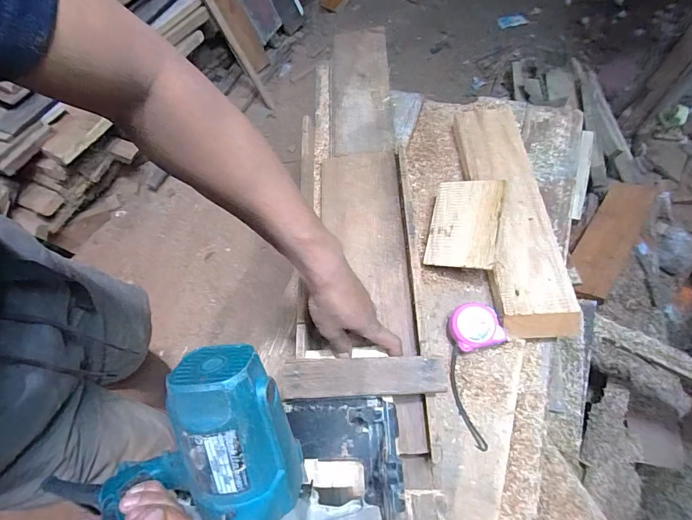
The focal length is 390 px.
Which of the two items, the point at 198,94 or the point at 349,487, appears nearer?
the point at 198,94

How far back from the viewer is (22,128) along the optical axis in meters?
1.17

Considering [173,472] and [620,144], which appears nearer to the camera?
[173,472]

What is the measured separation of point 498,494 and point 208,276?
1116 mm

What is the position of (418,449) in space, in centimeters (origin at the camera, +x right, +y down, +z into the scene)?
(8.4, 21.9, 45.2)

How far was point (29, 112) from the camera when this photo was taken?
117.8cm

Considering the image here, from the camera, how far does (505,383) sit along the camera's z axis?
539mm

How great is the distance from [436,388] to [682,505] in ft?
4.08

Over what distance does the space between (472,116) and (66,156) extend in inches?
46.22

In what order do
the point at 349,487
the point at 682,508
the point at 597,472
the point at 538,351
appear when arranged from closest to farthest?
the point at 349,487 < the point at 538,351 < the point at 597,472 < the point at 682,508

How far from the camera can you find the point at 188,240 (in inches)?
56.05

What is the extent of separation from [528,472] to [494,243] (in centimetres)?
30.8

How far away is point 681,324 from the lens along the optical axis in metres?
1.32

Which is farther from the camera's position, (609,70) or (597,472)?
(609,70)

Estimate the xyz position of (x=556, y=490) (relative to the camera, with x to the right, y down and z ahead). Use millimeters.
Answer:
(319, 350, 595)

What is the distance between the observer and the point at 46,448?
47.2 centimetres

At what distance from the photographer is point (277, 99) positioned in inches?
67.45

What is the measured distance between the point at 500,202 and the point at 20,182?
1.40 metres

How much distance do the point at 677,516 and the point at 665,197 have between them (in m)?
0.98

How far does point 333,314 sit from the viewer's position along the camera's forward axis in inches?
16.37

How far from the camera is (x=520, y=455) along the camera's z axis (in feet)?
1.67

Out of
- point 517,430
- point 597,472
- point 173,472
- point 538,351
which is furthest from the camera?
point 597,472

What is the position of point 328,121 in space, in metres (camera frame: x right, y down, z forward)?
(-0.033, -0.258, 0.714)
